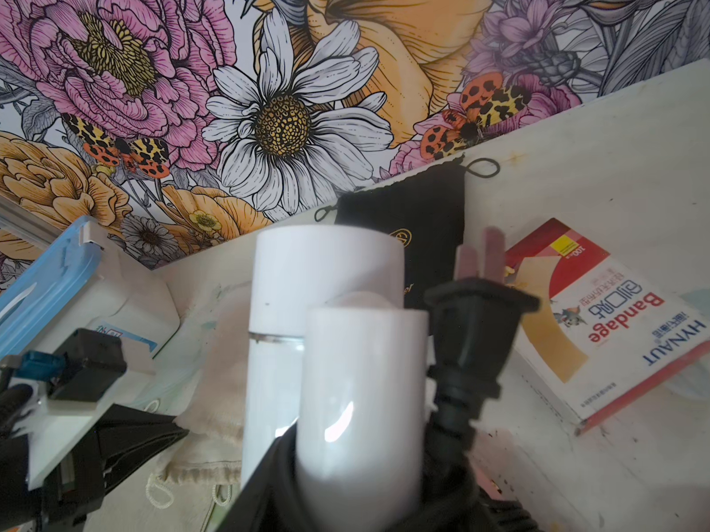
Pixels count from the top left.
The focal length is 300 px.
### What distance is the point at x=69, y=472 from the camera at?
about 195 mm

### Say whether the point at x=550, y=227 sits closer to the lens than the point at x=85, y=134 does.
yes

### What's the distance from my viewpoint to the point at x=522, y=463?
about 227 mm

